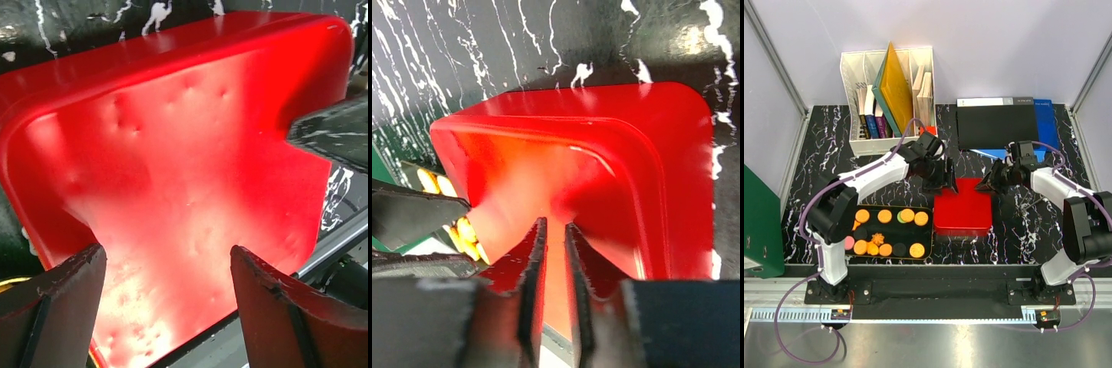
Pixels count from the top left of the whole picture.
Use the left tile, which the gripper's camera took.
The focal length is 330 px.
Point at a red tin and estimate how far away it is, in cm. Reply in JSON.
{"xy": [178, 152], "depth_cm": 14.4}
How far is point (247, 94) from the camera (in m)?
0.148
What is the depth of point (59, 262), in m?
0.141
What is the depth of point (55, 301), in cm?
8.6
